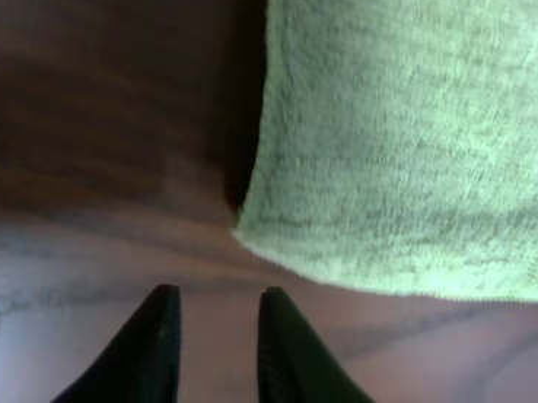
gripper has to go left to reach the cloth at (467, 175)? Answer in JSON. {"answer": false}
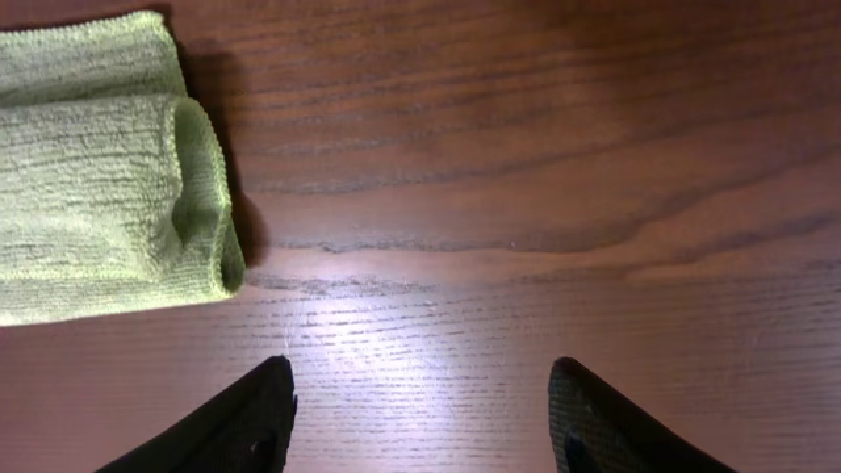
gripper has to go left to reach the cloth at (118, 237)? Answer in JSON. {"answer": true}
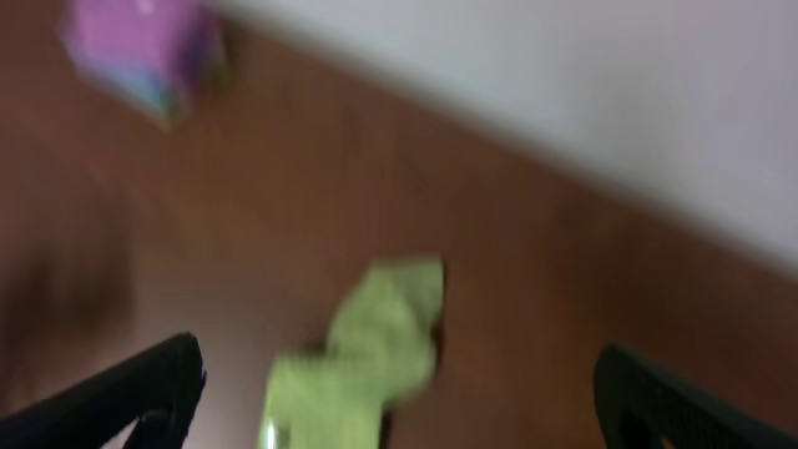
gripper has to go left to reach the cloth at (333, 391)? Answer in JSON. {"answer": true}
